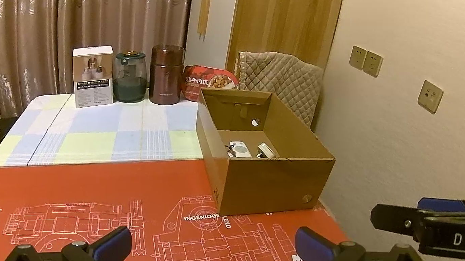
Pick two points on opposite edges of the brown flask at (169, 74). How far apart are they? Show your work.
Actual size ≈ 10.9 cm
Endpoints: (149, 73), (182, 75)
Size in pixels = √((182 − 149)² + (75 − 73)²) = 33 px
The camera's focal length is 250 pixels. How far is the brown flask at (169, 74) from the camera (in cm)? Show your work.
Depth = focal length × actual size ÷ size in pixels = 250 × 10.9 ÷ 33 = 82.6 cm
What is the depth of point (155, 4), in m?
1.339
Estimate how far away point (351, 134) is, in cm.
97.7
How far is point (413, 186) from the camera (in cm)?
69.4
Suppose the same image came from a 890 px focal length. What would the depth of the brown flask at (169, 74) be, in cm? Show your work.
Depth = focal length × actual size ÷ size in pixels = 890 × 10.9 ÷ 33 = 294.0 cm
